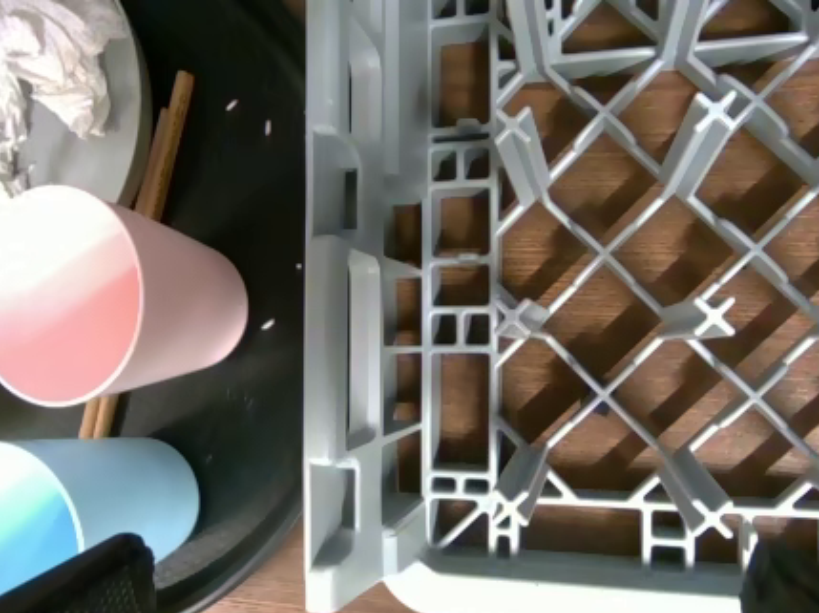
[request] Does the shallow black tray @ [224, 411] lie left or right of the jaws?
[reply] left
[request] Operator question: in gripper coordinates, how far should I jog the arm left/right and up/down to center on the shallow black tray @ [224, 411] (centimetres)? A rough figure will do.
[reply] 11cm left / 8cm down
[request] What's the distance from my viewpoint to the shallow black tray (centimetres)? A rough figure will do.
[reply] 30cm
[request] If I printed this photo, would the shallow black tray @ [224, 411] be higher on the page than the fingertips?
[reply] yes
